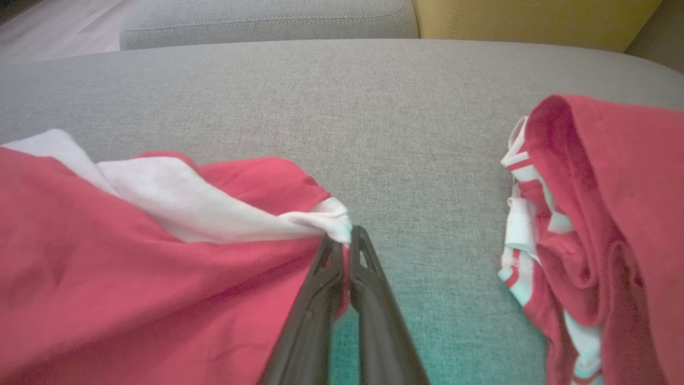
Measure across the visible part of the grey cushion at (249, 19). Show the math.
Actual size ≈ 52.5 cm
Opposite edges: (123, 25), (414, 13)
Apparent size = √((414 − 123)² + (25 − 13)²) = 291 px
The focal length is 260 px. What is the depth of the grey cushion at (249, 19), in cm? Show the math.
Distance = focal length × actual size / apparent size = 260 × 52.5 / 291 = 46.9 cm
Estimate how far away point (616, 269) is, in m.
0.092
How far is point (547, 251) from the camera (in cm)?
11.5
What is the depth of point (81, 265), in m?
0.088
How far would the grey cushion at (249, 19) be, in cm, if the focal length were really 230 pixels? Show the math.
Distance = focal length × actual size / apparent size = 230 × 52.5 / 291 = 41.5 cm
